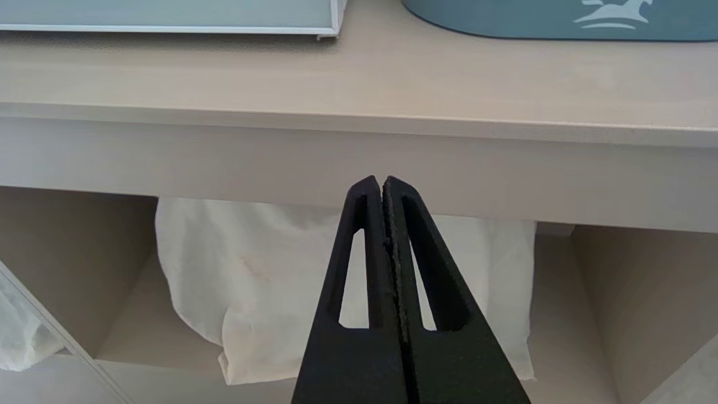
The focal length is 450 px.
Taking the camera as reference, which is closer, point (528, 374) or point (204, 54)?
point (204, 54)

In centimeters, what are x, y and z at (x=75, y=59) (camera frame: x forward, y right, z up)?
(37.6, -24.1, 12.1)

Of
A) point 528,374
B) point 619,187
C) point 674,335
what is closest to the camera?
point 619,187

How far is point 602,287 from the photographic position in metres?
0.731

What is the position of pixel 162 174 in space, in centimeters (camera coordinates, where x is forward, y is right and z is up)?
(38.2, -16.9, 2.4)

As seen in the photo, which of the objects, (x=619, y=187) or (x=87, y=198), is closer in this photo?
(x=619, y=187)

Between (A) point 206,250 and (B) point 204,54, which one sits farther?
(A) point 206,250

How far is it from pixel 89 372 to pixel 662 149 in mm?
856

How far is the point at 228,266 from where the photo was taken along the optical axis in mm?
618

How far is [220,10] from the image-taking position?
1.193 feet

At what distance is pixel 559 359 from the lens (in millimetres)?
700

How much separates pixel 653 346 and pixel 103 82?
27.00 inches

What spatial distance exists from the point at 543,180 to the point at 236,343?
51.6cm

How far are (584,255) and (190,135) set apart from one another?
0.713 m

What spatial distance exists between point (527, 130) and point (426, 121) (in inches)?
2.71

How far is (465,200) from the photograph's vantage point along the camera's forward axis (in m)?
0.372

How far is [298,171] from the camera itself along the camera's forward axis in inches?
14.24

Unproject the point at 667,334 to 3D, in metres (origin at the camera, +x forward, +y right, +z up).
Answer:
(0.560, 0.380, -0.163)

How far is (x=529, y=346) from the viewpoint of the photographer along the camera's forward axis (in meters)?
0.715

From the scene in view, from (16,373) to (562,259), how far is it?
100.9 centimetres

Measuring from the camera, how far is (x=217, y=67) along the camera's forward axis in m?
0.362

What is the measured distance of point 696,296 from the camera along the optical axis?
515 mm

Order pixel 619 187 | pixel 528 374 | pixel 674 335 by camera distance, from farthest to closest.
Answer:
pixel 528 374, pixel 674 335, pixel 619 187
